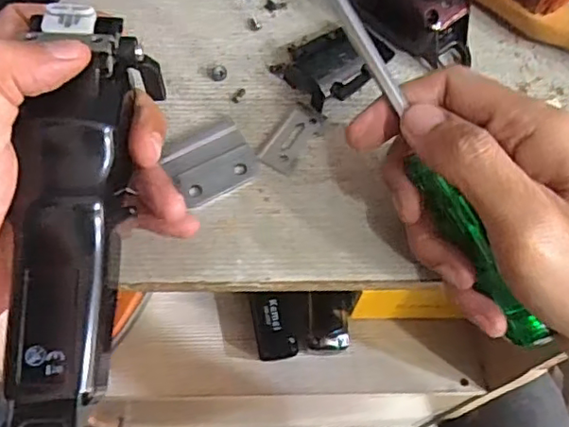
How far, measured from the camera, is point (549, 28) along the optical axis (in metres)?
0.317

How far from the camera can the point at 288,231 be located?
27.6 centimetres

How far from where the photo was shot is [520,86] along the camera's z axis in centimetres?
32.2

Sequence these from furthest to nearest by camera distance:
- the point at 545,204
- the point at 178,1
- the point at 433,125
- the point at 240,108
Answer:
1. the point at 178,1
2. the point at 240,108
3. the point at 433,125
4. the point at 545,204

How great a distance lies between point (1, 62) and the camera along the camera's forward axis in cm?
19.9

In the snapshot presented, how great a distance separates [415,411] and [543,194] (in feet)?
1.854

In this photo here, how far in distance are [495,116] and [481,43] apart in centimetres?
13.2

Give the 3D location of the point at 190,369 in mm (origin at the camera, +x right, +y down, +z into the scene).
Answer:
(-80, 132, 507)

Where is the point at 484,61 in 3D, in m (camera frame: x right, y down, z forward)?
(0.110, -0.083, 0.330)

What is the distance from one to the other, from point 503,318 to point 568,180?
0.208 feet

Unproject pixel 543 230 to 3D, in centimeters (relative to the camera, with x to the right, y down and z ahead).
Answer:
(8.6, 0.5, 19.9)

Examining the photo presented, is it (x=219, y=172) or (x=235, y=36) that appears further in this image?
(x=235, y=36)

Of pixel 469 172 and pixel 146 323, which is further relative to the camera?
pixel 146 323

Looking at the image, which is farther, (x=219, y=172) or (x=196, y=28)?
(x=196, y=28)

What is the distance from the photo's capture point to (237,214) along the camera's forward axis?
280mm

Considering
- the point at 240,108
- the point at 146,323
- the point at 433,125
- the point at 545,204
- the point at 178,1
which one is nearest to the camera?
the point at 545,204

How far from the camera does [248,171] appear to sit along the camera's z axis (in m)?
0.290

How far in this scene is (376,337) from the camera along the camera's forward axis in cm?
53.4

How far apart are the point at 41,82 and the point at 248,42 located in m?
0.143

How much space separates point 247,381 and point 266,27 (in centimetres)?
30.0

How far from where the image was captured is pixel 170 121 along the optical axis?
300 mm

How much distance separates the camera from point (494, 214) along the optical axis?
0.681 ft

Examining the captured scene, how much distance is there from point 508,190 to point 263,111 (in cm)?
14.1
